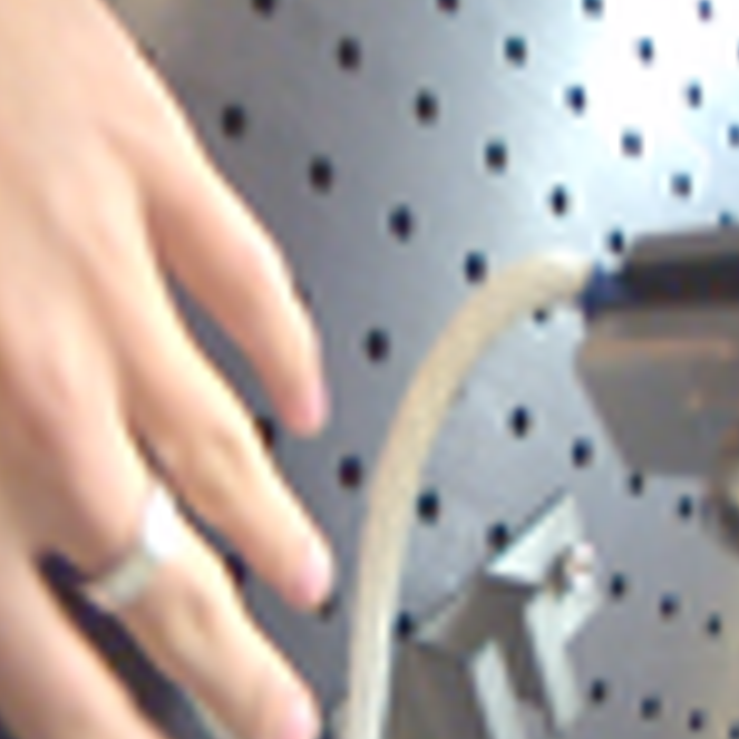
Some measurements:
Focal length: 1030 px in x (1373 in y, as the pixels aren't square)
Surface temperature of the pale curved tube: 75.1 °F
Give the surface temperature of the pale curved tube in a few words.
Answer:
75.1 °F
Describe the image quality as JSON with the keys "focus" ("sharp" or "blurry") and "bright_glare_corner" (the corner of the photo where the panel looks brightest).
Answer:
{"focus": "blurry", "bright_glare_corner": "top right"}
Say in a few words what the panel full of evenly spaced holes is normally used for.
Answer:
Mounting parts or equipment
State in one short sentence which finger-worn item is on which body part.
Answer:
A silver-coloured ring is on a finger of the hand.
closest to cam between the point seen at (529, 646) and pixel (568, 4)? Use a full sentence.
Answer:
Depth-wise, of the point seen at (529, 646) and pixel (568, 4), the nearer is the point seen at (529, 646).
